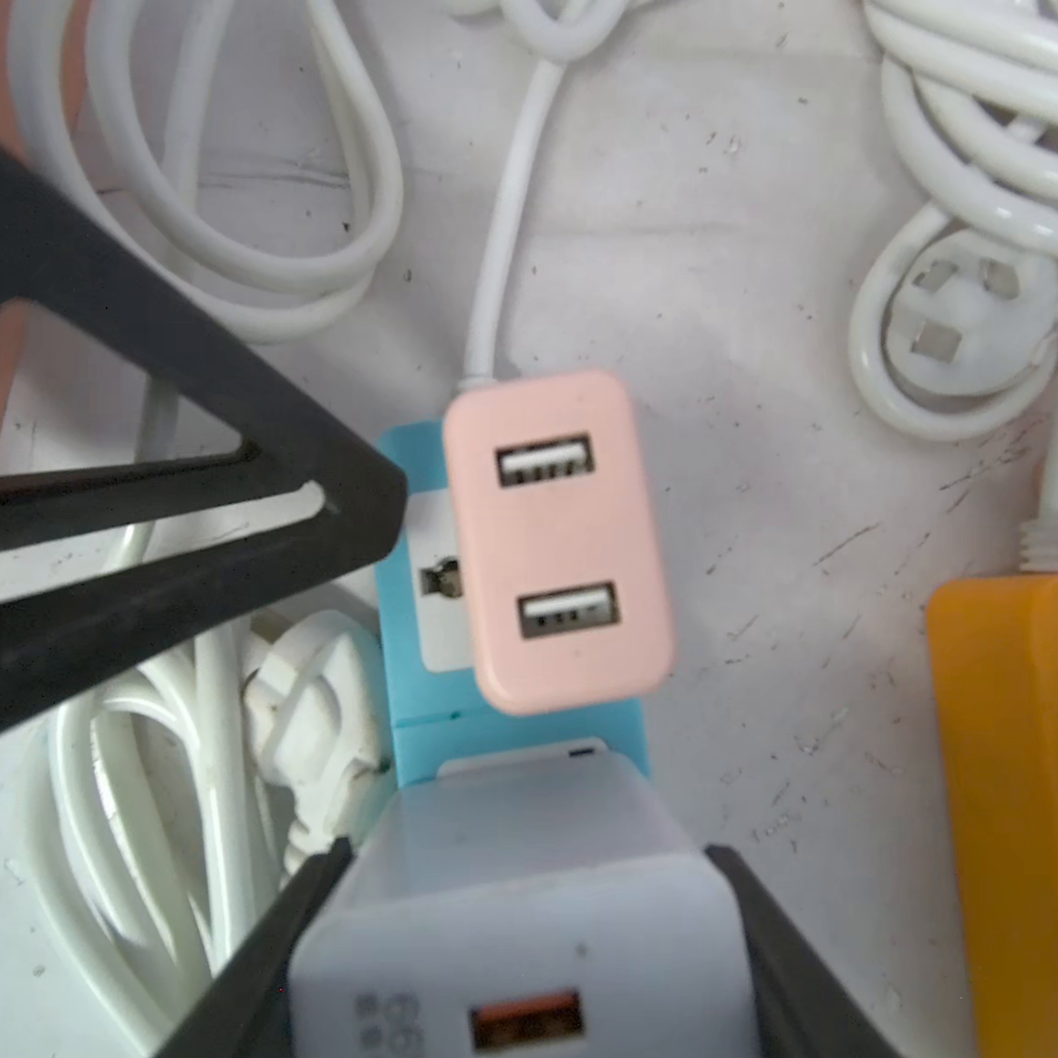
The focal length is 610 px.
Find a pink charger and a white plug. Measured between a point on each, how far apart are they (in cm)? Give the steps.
Pink charger: at (548, 484), depth ≈ 9.2 cm
White plug: at (974, 316), depth ≈ 14.0 cm
Difference across the image ≈ 10.7 cm
Depth difference = 14.0 - 9.2 = 4.8 cm
Distance = √(difference across the image² + depth difference²) = √(10.7² + 4.8²) = 11.7 cm
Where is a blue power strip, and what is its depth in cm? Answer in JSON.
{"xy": [445, 720], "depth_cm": 12.4}
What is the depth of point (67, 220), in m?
0.069
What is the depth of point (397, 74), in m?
0.167
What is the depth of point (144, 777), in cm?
14.5
